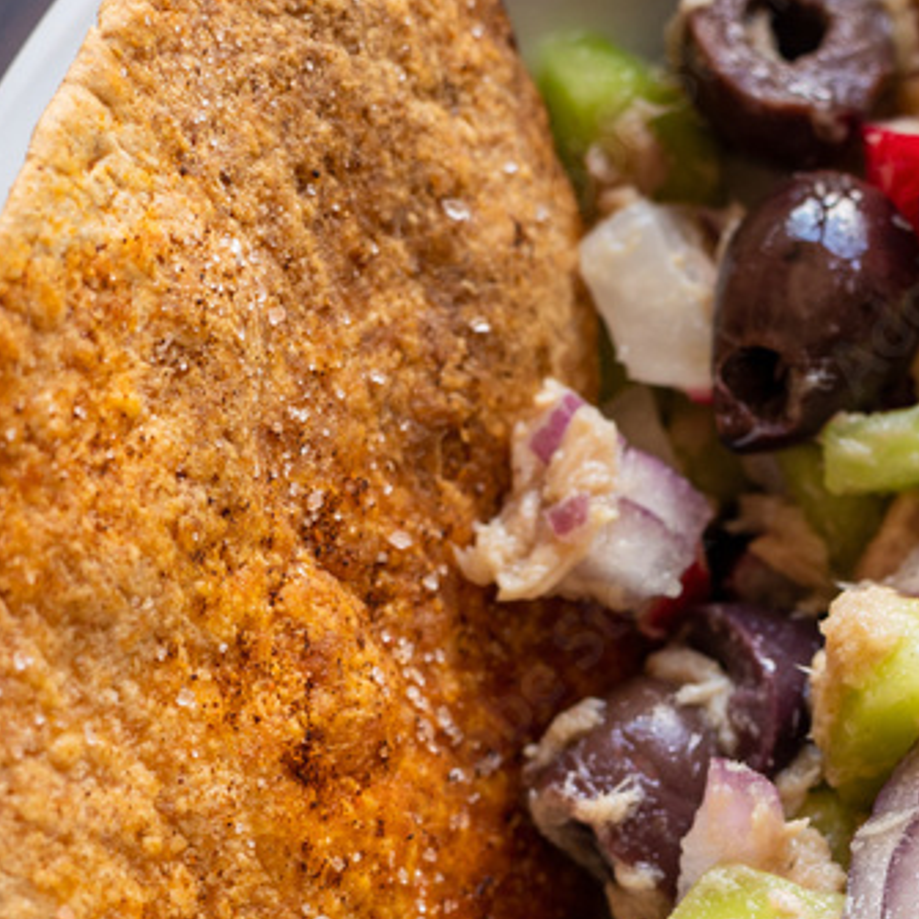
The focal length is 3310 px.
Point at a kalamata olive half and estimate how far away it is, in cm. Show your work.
Position in the image: (813, 311)
Opposite edges: (755, 445), (868, 185)
Span in the image = √((868 - 755)² + (445 - 185)²) = 283 px
True span ≈ 1.9 cm
Depth = focal length × true span / span in the image = 3310 × 1.9 / 283 = 22.2 cm
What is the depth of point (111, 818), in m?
0.194
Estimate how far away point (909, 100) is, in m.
0.241
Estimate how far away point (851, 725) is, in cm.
21.3
